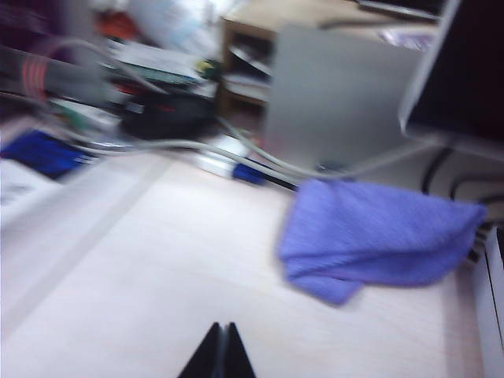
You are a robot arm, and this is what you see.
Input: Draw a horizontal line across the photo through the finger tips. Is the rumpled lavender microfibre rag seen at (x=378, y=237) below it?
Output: no
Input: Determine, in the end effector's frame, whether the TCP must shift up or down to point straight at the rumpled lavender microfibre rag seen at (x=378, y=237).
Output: down
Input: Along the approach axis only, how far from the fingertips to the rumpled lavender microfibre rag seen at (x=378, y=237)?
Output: 6.7 inches
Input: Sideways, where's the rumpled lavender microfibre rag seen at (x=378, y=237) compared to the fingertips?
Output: right: 4.1 inches
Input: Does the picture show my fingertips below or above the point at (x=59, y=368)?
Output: above
